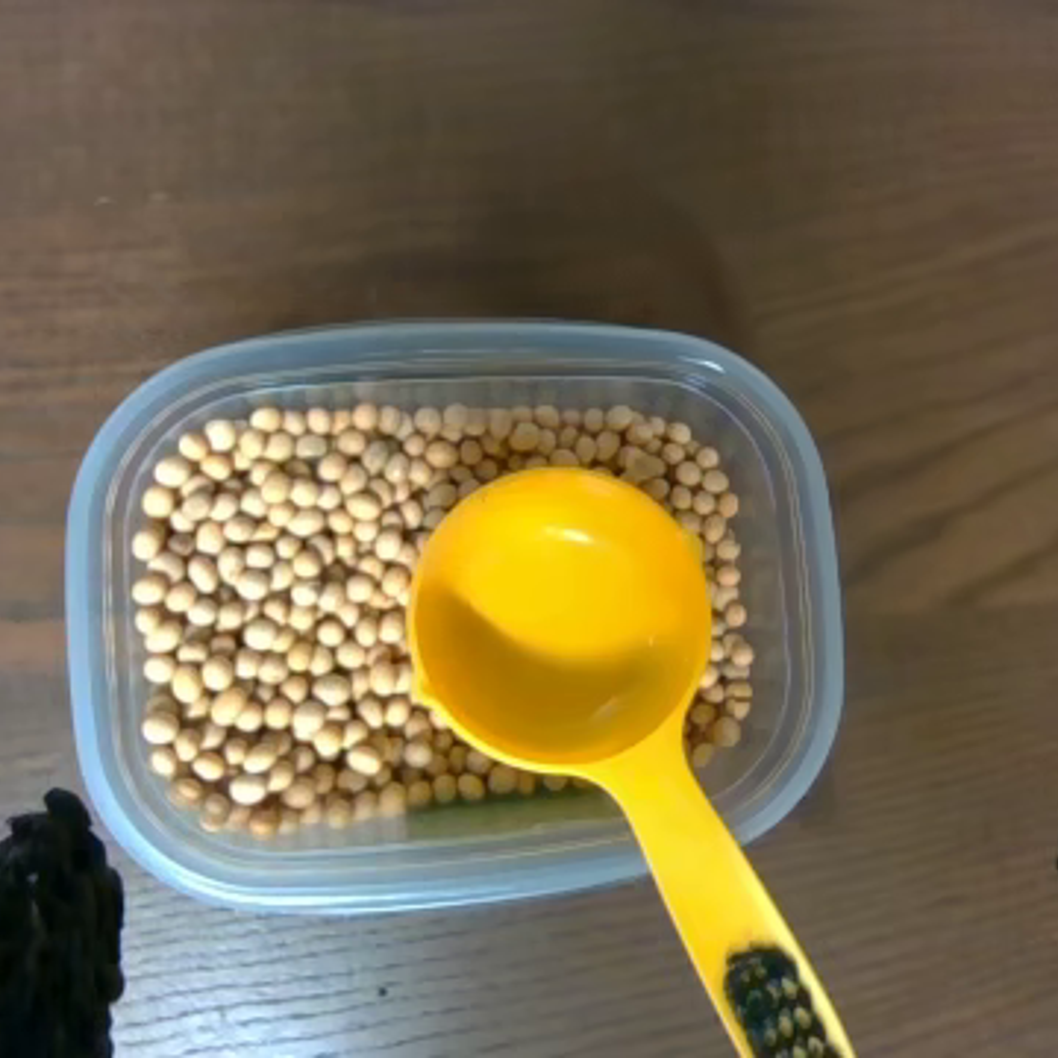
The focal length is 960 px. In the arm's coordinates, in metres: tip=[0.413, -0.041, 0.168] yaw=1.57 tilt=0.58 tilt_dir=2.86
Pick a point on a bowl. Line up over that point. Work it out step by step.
Bowl: at (501, 850)
Going straight down, the gripper lands at: (457, 742)
Offset right in the image ≈ 0.008 m
Offset up in the image ≈ -0.021 m
Image right, in the arm's axes = (cos(yaw), sin(yaw)) = (cos(1.57), sin(1.57)) = (0.001, 1.000)
Image up, in the arm's axes = (-sin(yaw), cos(yaw)) = (-1.000, 0.001)
Move = offset right * image right + offset up * image up = 0.008 * (0.001, 1.000) + (-0.021) * (-1.000, 0.001) = (0.021, 0.008) m
Goal = tip + move = (0.413, -0.041) + (0.021, 0.008) = (0.434, -0.033) m
Distance to move = sqrt(0.021^2 + 0.008^2) = 0.022 m
Lined up to begin with (within 0.02 m)? 0.022 >= 0.02, so no
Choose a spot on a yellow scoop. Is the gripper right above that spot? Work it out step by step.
Yellow scoop: at (559, 586)
Going straight down, the gripper lands at: (457, 742)
Offset right in the image ≈ 0.021 m
Offset up in the image ≈ 0.036 m
Image right, in the arm's axes = (cos(yaw), sin(yaw)) = (cos(1.57), sin(1.57)) = (0.001, 1.000)
Image up, in the arm's axes = (-sin(yaw), cos(yaw)) = (-1.000, 0.001)
Move = offset right * image right + offset up * image up = 0.021 * (0.001, 1.000) + 0.036 * (-1.000, 0.001) = (-0.036, 0.021) m
Goal = tip + move = (0.413, -0.041) + (-0.036, 0.021) = (0.377, -0.020) m
Distance to move = sqrt((-0.036)^2 + 0.021^2) = 0.042 m
Lined up (within 0.02 m)? 0.042 >= 0.02, so no
